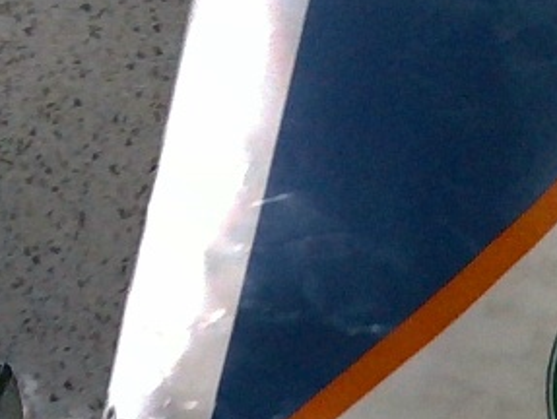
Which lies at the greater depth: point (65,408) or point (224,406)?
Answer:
Point (65,408)
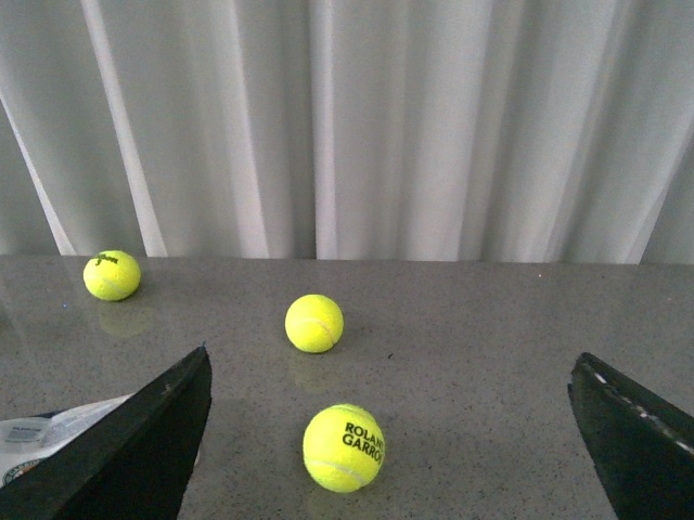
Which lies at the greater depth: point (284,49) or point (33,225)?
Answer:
Point (33,225)
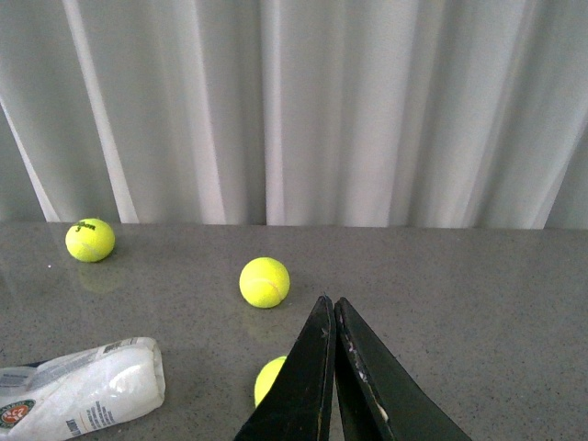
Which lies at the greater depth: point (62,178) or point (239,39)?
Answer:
Point (62,178)
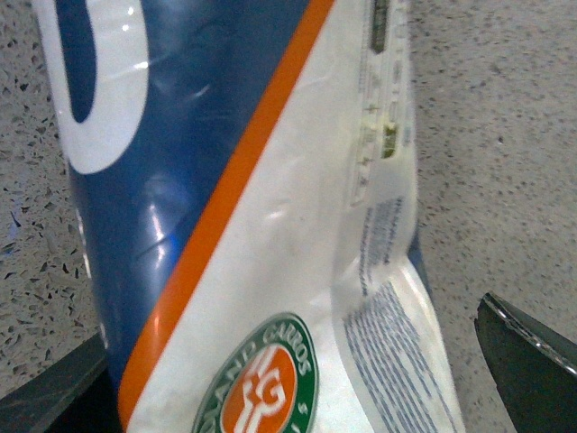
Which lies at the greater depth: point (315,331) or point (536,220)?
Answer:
Point (536,220)
